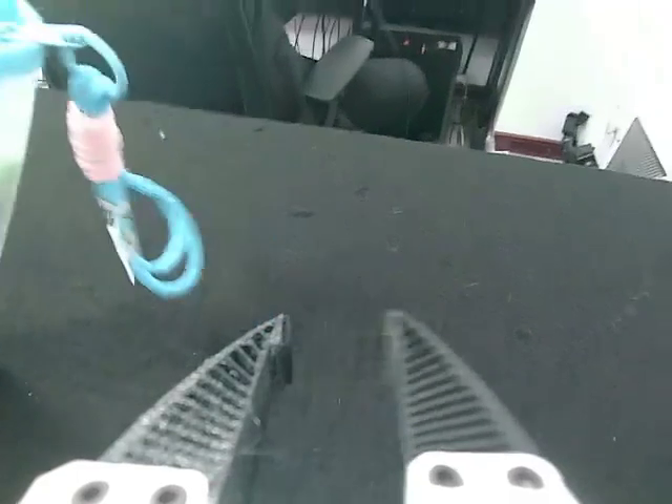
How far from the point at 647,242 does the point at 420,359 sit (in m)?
0.29

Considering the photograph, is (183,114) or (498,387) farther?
(183,114)

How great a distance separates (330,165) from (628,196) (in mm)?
225

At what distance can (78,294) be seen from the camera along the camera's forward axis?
0.940 feet

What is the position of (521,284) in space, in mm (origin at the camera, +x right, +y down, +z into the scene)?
(119, 23, 297)

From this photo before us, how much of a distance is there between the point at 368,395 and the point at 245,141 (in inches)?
9.68

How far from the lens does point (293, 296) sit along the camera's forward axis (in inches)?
11.33

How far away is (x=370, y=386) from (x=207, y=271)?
4.95 inches

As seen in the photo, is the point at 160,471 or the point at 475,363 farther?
the point at 475,363

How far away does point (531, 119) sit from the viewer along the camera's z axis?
0.98 metres

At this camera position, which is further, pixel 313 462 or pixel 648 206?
pixel 648 206

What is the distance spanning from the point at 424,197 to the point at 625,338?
0.507ft

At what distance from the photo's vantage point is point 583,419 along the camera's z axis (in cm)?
23.7

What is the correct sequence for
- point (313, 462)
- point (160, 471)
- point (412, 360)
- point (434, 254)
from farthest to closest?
point (434, 254) > point (313, 462) > point (412, 360) > point (160, 471)

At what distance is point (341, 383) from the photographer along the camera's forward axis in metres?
0.25

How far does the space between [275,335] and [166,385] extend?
0.15 meters

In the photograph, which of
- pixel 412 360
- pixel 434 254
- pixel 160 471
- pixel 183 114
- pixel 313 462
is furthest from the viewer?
pixel 183 114

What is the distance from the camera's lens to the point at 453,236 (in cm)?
32.4

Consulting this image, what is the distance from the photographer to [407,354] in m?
0.11

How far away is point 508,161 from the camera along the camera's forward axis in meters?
0.39

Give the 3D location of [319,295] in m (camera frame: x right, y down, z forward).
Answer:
(-0.006, 0.030, 0.289)

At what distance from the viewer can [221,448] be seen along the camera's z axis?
0.09 metres

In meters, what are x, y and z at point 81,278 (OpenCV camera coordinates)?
(-0.153, 0.020, 0.295)
